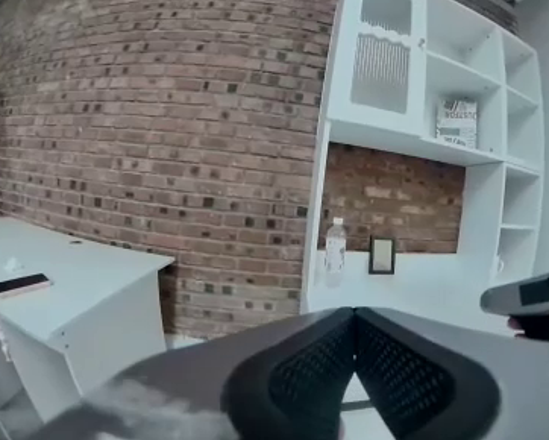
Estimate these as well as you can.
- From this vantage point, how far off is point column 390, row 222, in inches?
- 35.5 in
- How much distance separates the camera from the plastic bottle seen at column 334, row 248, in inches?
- 27.4 in
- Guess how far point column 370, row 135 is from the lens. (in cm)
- 64.7 cm
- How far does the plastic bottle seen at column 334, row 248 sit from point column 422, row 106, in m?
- 0.524 m
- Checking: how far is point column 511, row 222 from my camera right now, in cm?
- 69.3 cm
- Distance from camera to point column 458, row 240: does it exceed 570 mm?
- yes
